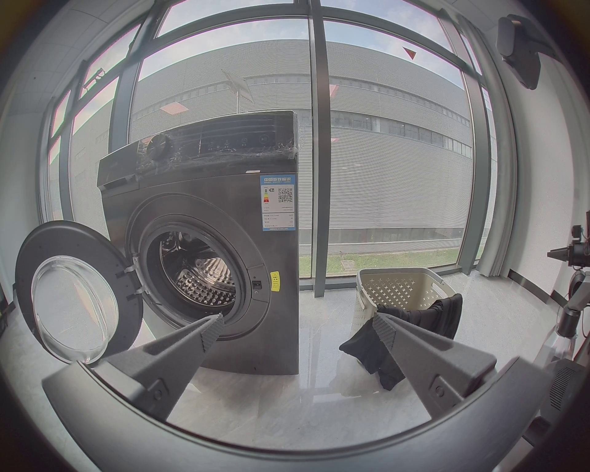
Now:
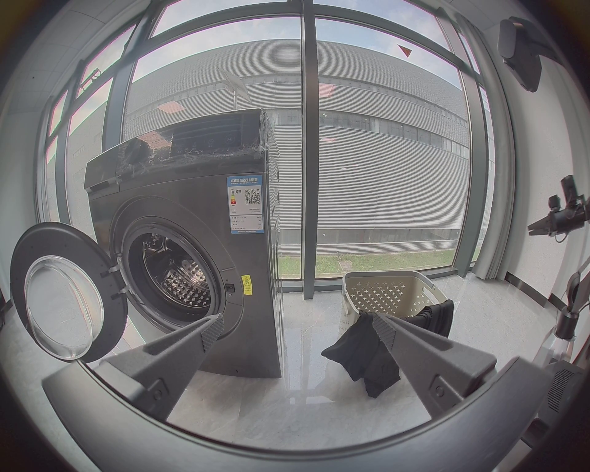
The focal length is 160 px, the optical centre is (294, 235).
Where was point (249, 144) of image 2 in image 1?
[283, 145]
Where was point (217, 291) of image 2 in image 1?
[243, 288]
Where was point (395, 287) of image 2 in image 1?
[405, 283]
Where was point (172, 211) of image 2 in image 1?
[200, 209]
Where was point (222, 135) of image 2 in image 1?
[255, 134]
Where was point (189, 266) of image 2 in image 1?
[202, 265]
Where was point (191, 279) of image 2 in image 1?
[205, 279]
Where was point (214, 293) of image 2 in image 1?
[240, 290]
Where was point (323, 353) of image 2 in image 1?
[340, 348]
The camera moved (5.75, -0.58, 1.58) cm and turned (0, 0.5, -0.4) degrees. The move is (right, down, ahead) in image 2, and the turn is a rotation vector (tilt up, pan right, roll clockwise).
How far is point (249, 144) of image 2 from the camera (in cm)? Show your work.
In image 1: (283, 145)
Lens distortion: too large to triangulate
Estimated depth ~ 24.8 cm
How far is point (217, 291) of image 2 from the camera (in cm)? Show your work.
In image 1: (243, 288)
Lens distortion: too large to triangulate
Estimated depth ~ 35.6 cm
